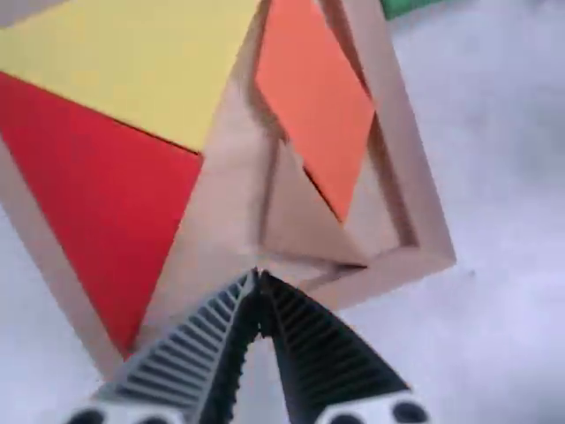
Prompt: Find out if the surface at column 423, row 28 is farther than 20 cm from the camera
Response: no

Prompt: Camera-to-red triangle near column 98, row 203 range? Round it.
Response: 12 cm

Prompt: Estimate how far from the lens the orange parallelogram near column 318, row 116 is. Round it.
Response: 11 cm

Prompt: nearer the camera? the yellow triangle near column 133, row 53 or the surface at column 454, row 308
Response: the yellow triangle near column 133, row 53

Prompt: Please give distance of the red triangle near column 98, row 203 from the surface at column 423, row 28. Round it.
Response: 10 cm

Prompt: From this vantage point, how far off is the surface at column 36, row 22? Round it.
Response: 10 cm

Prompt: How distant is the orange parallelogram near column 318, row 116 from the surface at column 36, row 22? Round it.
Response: 8 cm

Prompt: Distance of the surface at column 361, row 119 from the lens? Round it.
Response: 11 cm

